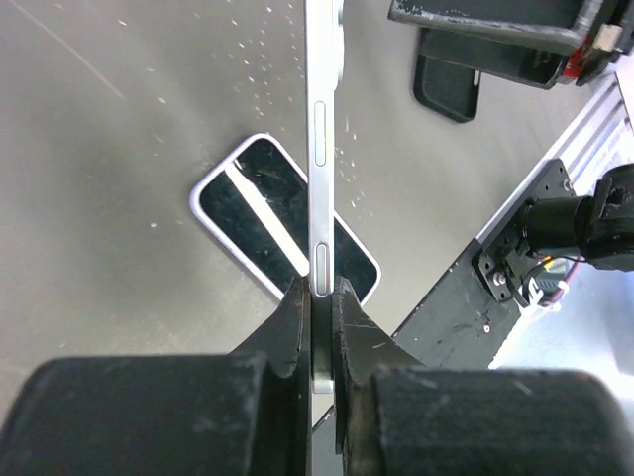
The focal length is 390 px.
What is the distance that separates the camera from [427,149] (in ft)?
1.186

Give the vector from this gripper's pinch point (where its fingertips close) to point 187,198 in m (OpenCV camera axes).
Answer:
(-0.088, -0.045, 0.100)

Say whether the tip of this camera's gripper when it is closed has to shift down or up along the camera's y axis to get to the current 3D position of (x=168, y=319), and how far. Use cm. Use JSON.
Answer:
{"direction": "down", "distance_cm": 3.2}

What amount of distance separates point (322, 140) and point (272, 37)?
0.213 m

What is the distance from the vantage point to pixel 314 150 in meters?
0.108

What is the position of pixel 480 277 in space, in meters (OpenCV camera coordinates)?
(0.162, 0.039, 0.394)

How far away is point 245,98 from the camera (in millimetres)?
269

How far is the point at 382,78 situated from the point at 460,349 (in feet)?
0.867

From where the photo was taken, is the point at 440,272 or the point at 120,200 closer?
the point at 120,200

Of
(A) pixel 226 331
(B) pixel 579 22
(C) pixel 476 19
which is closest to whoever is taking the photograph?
(B) pixel 579 22

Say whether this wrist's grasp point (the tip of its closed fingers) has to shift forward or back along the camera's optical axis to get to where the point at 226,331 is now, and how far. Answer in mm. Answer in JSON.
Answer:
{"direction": "forward", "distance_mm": 113}

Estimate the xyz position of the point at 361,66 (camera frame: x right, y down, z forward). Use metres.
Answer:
(0.033, -0.143, 0.322)

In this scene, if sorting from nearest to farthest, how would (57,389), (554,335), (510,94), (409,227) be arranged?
(57,389) → (409,227) → (510,94) → (554,335)

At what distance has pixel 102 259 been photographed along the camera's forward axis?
0.224 metres

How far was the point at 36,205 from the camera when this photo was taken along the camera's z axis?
20.7 cm

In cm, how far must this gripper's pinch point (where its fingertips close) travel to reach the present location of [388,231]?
19.8

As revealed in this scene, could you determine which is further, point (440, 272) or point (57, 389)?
point (440, 272)

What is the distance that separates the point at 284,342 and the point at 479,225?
362mm

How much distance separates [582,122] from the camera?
0.515 m

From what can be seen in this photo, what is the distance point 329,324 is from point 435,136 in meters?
0.313

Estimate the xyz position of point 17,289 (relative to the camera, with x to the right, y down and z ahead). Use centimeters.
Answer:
(-16.2, 2.7, 20.3)

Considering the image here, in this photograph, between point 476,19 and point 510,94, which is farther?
point 510,94

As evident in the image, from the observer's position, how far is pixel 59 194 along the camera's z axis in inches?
8.38

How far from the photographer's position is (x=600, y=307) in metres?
0.533

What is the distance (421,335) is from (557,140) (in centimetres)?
32.1

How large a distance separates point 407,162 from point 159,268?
8.89 inches

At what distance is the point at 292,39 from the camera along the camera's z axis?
0.288 metres
